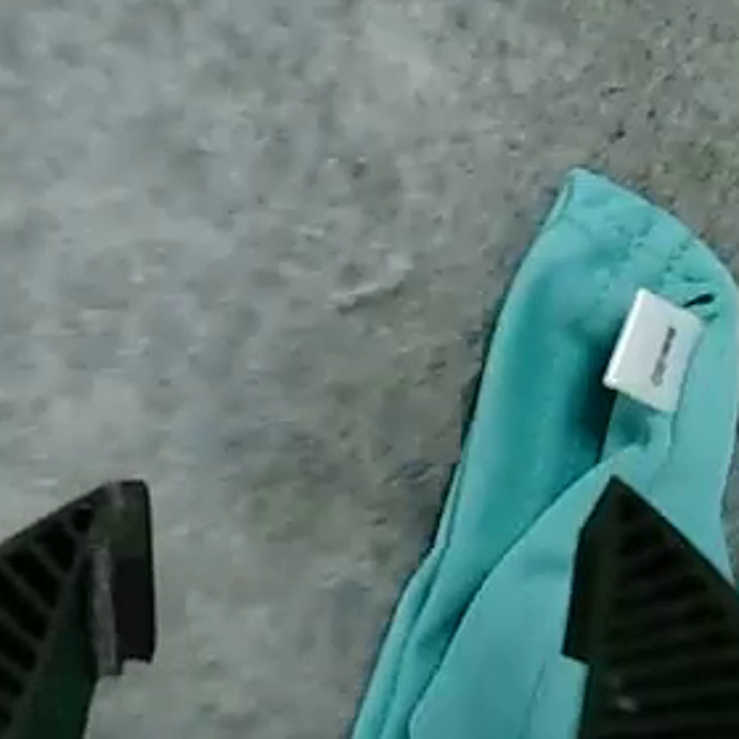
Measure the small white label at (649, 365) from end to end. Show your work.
Real size ≈ 1.5 cm
Edges: (637, 401), (672, 304)
Size in pixels = √((672 − 637)² + (401 − 304)²) = 103 px
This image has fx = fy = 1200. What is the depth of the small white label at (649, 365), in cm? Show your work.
Distance from the camera = focal length × real size ÷ size in pixels = 1200 × 1.5 ÷ 103 = 17.5 cm
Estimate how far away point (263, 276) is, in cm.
17.3
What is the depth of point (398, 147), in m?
0.174
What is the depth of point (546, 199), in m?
0.179
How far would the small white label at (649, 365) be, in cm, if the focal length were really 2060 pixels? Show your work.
Distance from the camera = focal length × real size ÷ size in pixels = 2060 × 1.5 ÷ 103 = 30.0 cm
